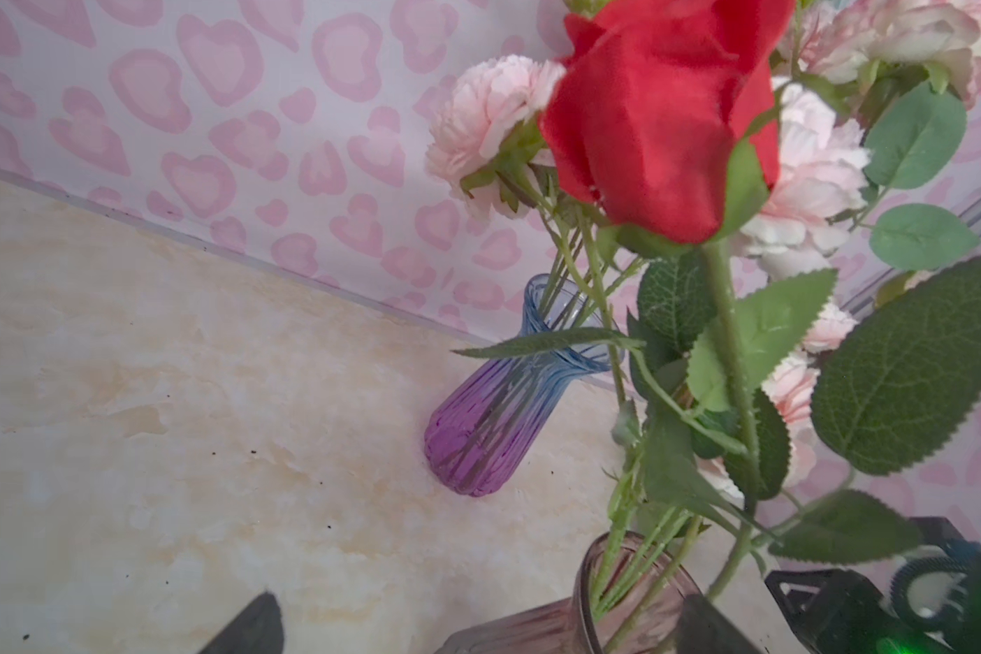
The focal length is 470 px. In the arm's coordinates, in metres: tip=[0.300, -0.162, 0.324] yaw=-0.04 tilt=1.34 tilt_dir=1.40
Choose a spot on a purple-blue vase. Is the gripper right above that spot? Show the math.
Purple-blue vase: at (485, 425)
Going straight down, the gripper lands: below the picture
Error right in the picture ≈ 0.137 m
Error up in the picture ≈ 0.265 m
Picture right, in the arm's axes = (cos(yaw), sin(yaw)) = (cos(-0.04), sin(-0.04)) = (0.999, -0.040)
Picture up, in the arm's axes = (-sin(yaw), cos(yaw)) = (0.040, 0.999)
Move = error right * picture right + error up * picture up = 0.137 * (0.999, -0.040) + 0.265 * (0.040, 0.999) = (0.147, 0.259) m
Target = tip + move = (0.300, -0.162) + (0.147, 0.259) = (0.447, 0.097) m
Length of the move = sqrt(0.147^2 + 0.259^2) = 0.298 m
Lined up (within 0.02 m)? 0.298 >= 0.02, so no
